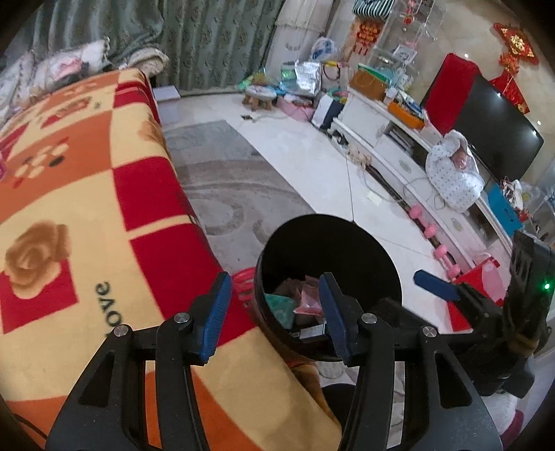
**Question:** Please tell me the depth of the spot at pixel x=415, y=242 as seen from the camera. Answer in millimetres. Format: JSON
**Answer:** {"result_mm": 1131}

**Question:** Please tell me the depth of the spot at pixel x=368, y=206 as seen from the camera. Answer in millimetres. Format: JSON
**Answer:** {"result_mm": 1190}

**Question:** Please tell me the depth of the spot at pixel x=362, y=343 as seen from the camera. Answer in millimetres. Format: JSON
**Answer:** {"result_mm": 67}

